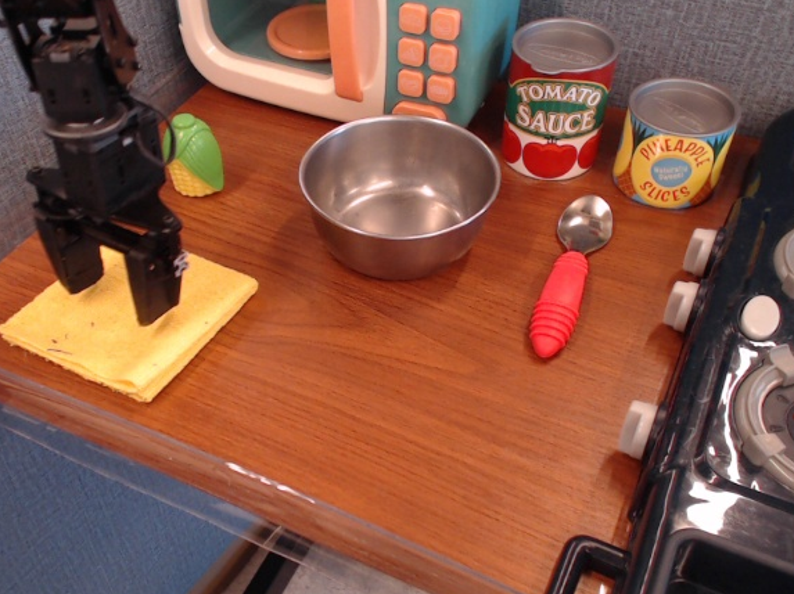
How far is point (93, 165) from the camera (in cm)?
40.7
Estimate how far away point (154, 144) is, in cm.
43.6
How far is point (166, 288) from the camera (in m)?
0.458
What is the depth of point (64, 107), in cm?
39.3
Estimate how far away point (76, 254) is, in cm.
47.2
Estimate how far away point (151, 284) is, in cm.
43.1
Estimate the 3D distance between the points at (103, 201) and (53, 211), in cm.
4.9
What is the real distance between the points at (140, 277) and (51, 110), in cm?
9.0
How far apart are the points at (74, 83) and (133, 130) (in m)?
0.041
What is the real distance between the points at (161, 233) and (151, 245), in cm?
1.4
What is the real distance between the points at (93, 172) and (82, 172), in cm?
0.8
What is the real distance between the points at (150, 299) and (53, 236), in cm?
6.7
